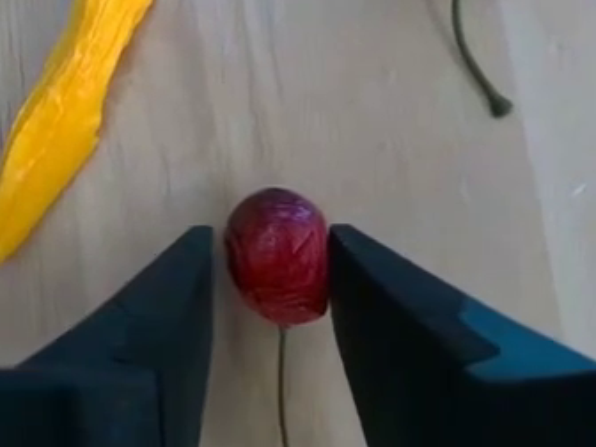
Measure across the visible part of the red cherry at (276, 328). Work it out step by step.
Real span ≈ 4.4 cm
Edge pixels: (276, 188), (276, 426)
Apparent span = 426 - 188 = 238 px
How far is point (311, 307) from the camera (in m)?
0.10
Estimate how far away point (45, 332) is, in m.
0.11
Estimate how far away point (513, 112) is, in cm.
11.1
